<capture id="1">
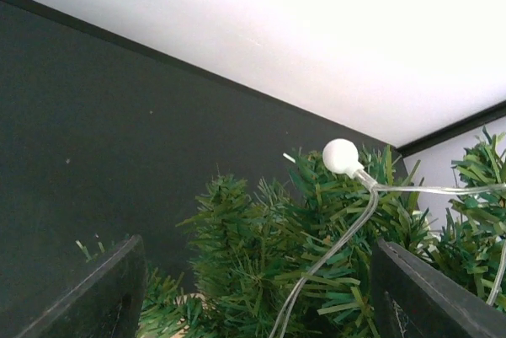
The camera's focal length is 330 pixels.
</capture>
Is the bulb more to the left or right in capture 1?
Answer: Right.
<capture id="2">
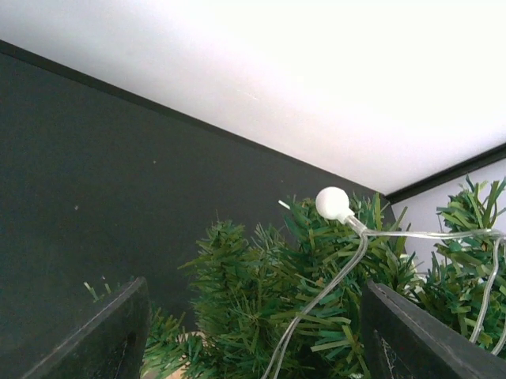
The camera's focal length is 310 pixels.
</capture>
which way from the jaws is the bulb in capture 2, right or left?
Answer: Right.
